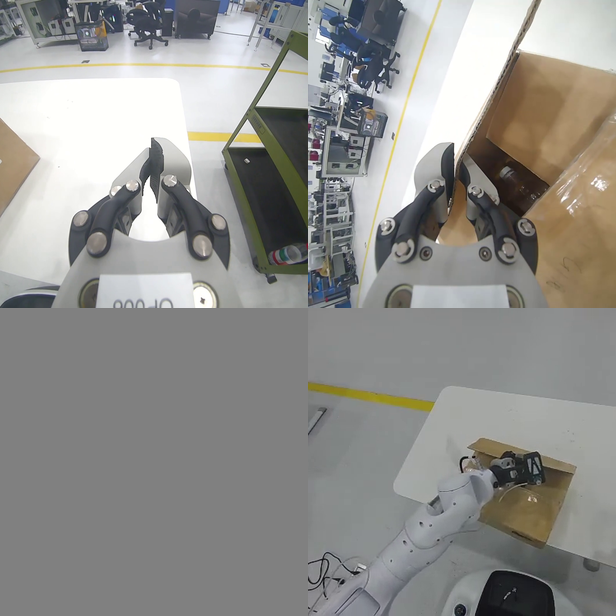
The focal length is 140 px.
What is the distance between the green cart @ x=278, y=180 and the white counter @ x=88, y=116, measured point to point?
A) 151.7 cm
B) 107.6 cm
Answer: B)
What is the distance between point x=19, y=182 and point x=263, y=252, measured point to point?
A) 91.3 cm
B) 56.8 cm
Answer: A)
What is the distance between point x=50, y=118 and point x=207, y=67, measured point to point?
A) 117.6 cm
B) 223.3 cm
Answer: B)
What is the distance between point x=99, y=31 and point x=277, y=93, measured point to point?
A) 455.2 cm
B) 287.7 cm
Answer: B)
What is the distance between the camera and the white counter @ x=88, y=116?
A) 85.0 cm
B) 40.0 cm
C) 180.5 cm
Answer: B)
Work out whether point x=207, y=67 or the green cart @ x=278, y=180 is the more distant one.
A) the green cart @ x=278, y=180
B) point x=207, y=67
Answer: B)
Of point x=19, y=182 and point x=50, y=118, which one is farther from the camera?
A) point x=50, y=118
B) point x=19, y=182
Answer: A)
